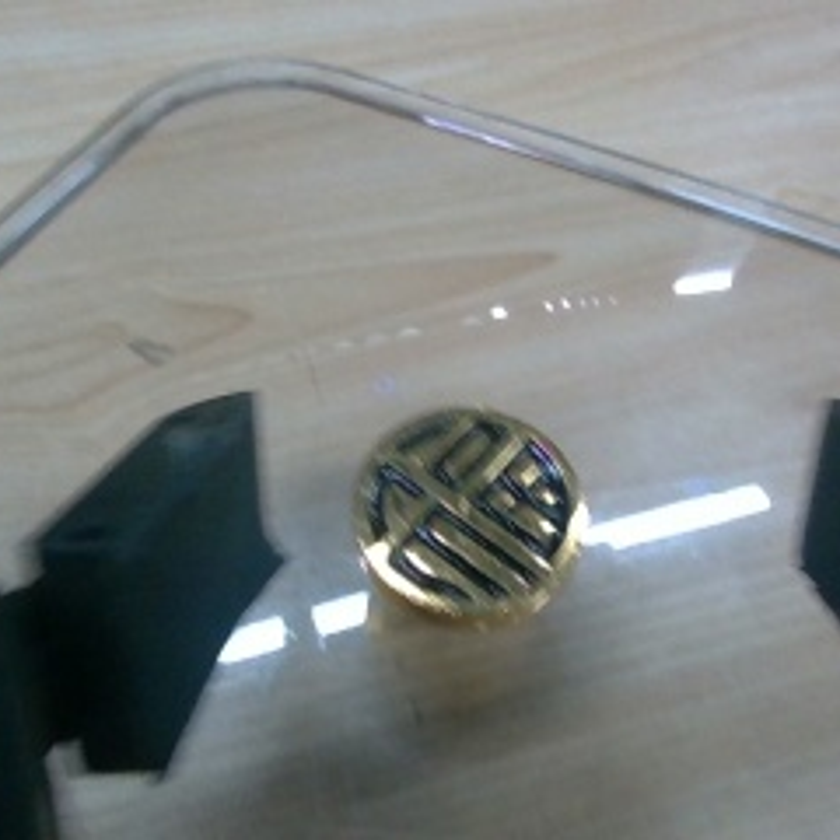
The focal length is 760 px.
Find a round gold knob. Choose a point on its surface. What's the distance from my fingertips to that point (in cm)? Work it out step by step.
Where the fingertips would meet: at (530, 471), depth: about 11.4 cm
Round gold knob: at (467, 516), depth: about 10.7 cm
Ahead = object depth - fingertip depth = 10.7 - 11.4 = -0.7 cm
Right of the fingertips: about -0.9 cm
Down from the fingertips: about 0.6 cm
Distance = sqrt(ahead^2 + right^2 + down^2) = sqrt((-0.7)^2 + (-0.9)^2 + 0.6^2) = 1.3 cm
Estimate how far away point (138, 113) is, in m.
0.202
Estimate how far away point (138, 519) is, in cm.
7.0
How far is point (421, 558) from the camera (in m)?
0.103
